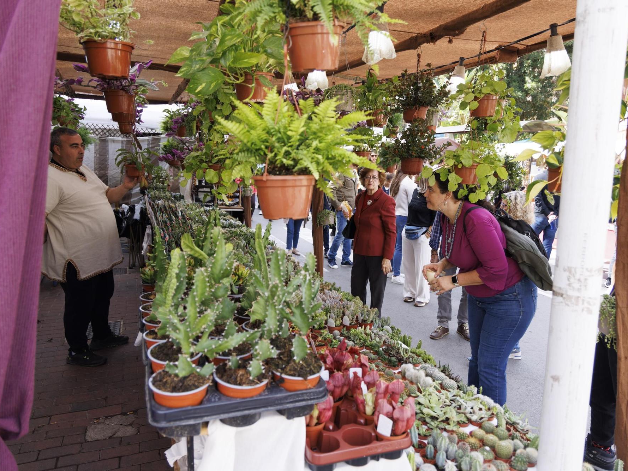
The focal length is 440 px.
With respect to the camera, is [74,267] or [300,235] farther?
[300,235]

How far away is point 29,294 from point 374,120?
3198mm

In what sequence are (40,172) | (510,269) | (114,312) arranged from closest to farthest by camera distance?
(40,172), (510,269), (114,312)

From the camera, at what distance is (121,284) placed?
19.9 ft

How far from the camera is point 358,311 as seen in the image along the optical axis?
2808 millimetres

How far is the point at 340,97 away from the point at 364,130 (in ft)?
1.27

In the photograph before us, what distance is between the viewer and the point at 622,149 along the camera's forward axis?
1878 mm

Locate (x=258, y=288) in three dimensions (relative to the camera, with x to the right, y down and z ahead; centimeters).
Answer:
(-18, 18, 145)

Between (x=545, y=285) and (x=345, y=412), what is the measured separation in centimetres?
170

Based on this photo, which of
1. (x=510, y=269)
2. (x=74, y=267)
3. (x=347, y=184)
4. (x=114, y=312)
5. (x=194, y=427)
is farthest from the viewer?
(x=347, y=184)

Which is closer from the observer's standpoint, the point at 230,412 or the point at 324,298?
the point at 230,412

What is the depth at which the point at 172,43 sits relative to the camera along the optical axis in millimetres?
4174

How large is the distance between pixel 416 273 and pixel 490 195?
140 cm

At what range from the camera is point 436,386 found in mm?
2068

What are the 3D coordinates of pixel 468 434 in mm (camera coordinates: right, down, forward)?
(635, 818, 1787)

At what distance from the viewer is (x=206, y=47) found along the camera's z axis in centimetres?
191

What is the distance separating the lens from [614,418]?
7.84 feet

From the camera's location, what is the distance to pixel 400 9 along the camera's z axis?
3124mm

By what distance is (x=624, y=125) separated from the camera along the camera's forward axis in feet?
7.05

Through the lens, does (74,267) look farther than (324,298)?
Yes

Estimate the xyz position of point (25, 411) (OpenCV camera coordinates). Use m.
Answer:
(-0.67, 0.41, 1.02)

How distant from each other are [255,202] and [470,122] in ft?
36.9

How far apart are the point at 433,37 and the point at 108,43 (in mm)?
2585
